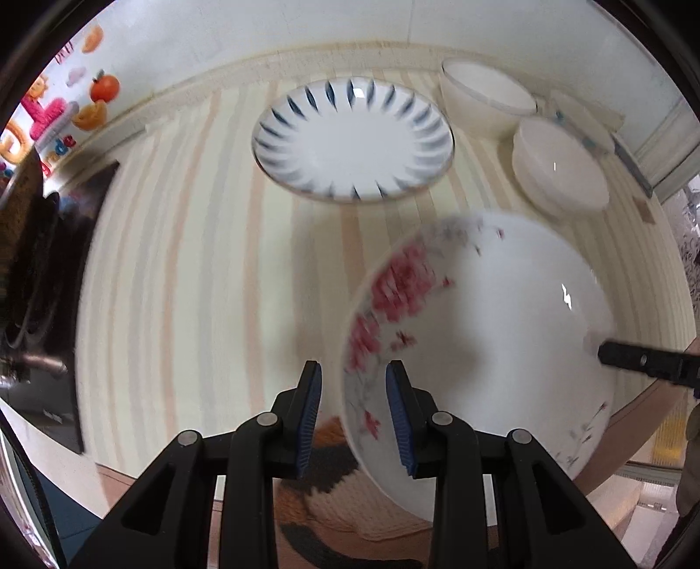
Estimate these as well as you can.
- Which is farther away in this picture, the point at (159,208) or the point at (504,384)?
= point at (159,208)
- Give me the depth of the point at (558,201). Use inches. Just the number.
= 7.0
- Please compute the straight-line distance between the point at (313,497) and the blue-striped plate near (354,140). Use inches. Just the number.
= 12.0
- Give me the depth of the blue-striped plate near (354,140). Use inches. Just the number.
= 9.0
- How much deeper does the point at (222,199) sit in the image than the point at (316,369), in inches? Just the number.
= 4.3
